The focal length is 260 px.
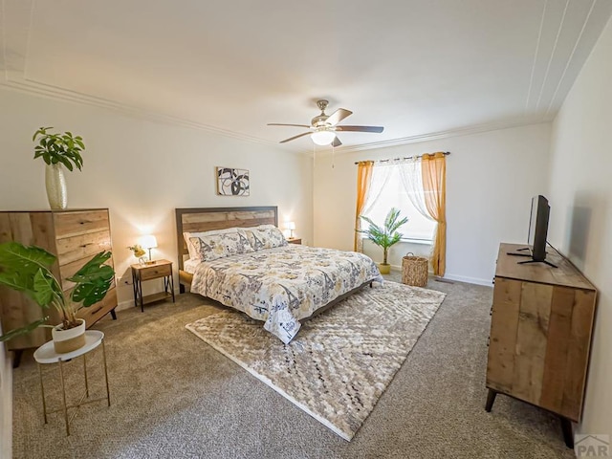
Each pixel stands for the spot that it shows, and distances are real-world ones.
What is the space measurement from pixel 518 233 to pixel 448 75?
9.35ft

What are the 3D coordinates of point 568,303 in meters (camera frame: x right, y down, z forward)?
(1.45, 0.41, 1.42)

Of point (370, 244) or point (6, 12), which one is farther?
point (370, 244)

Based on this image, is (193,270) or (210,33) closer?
(210,33)

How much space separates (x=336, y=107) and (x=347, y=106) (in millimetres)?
140

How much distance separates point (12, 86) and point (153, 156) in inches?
52.7

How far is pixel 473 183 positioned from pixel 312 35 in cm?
362

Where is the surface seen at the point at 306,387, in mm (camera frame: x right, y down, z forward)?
(4, 1178, 1902)

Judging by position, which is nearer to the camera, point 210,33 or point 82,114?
point 210,33

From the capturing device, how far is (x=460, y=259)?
4375mm

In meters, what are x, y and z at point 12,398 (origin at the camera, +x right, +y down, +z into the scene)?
(-2.07, 1.19, 1.81)

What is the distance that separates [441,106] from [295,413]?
3534mm

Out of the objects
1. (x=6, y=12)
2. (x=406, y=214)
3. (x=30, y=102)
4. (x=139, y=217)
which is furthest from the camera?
(x=406, y=214)

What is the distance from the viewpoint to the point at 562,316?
4.70 feet

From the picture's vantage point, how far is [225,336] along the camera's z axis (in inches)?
104

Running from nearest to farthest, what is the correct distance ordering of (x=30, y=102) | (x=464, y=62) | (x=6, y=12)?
(x=6, y=12) → (x=464, y=62) → (x=30, y=102)

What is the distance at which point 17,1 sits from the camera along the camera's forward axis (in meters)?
1.50

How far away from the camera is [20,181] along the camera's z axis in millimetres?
2570

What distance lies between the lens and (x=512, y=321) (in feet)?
5.15

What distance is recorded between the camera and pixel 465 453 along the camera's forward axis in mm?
1406

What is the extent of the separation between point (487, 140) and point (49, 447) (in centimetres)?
564

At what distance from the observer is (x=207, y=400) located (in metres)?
1.80

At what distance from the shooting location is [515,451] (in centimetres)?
142
